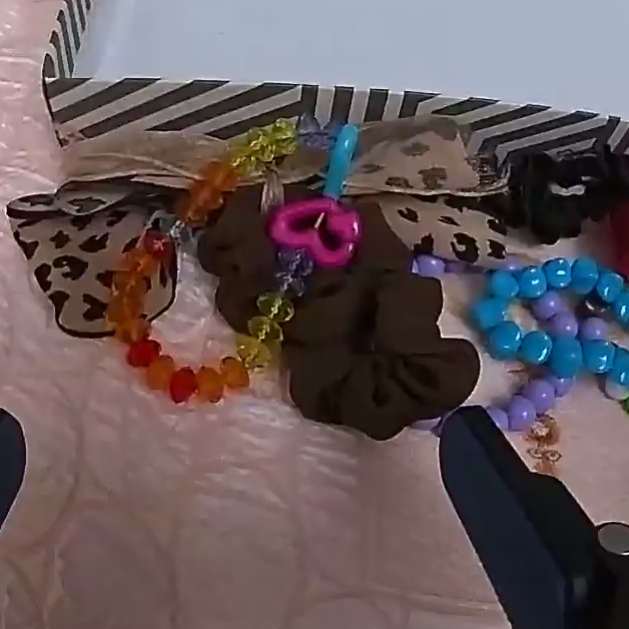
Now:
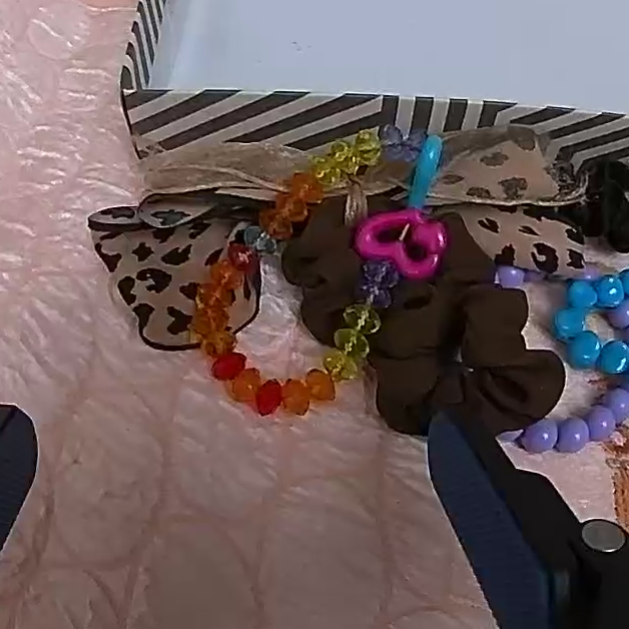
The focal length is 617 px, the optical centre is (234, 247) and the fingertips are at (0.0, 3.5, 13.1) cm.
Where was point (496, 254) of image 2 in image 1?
[415, 244]
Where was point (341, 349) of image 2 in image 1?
[254, 336]
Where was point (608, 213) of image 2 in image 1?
[531, 205]
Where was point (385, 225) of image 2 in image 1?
[300, 214]
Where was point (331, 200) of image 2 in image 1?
[247, 189]
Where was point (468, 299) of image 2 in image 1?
[381, 288]
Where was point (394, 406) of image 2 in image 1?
[307, 394]
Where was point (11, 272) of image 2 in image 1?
out of view
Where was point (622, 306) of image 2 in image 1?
[544, 297]
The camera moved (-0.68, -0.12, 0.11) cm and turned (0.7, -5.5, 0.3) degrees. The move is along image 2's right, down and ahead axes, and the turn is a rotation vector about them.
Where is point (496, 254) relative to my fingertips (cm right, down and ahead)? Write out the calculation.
In image 1: (415, 244)
Lens distortion: too large to triangulate
Estimated depth: about 16.6 cm
Right of the camera: about 7.5 cm
Down from the camera: about 0.2 cm
From the fingertips = (right, down, depth) - fingertips = (7.5, 0.2, 16.6) - (0.0, 3.5, 13.1) = (7.5, -3.3, 3.5) cm
Between the fingers? no
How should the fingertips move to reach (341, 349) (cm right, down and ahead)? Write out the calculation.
In image 1: (254, 336)
Lens distortion: small
Without the rotation = (254, 336) rotated by (-0.7, 5.5, -0.3) degrees = (314, 344)
Parallax in x = 314 - 341 = -27 px
Pixels from centre = 314 - 234 = 80 px
Depth = (focal length * move right - pixels from centre * move ahead) / parallax = (617 * (-0.68) - 80 * 0.11) / (-27) = (-419.56 - 8.8) / (-27) = -428.36 / (-27) = 15.9 cm
Right of the camera = (x - centre x) * depth / focal length = (341 - 234) * 15.9 / 617 = 2.8 cm
Down from the camera = (y - centre y) * depth / focal length = (349 - 247) * 15.9 / 617 = 2.6 cm
From the fingertips = (right, down, depth) - fingertips = (2.8, 2.6, 15.9) - (0.0, 3.5, 13.1) = (2.8, -0.9, 2.8) cm
Between the fingers? no
